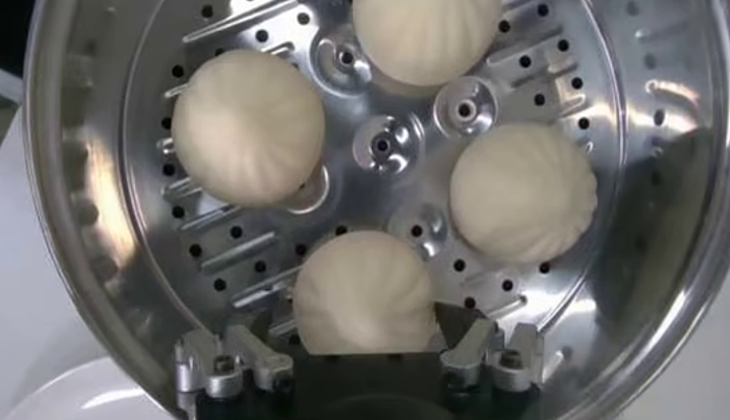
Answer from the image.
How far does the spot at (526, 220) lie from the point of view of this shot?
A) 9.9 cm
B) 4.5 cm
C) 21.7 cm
C) 21.7 cm
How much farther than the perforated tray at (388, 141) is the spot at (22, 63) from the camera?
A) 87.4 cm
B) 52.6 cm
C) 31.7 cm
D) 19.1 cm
B) 52.6 cm
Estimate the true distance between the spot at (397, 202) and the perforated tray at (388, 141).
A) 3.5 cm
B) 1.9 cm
A) 3.5 cm
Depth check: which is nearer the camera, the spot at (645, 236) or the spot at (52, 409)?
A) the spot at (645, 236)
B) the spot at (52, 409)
A) the spot at (645, 236)
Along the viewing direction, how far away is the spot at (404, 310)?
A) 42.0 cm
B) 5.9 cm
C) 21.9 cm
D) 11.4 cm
C) 21.9 cm
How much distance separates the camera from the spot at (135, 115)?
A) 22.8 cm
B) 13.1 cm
A) 22.8 cm
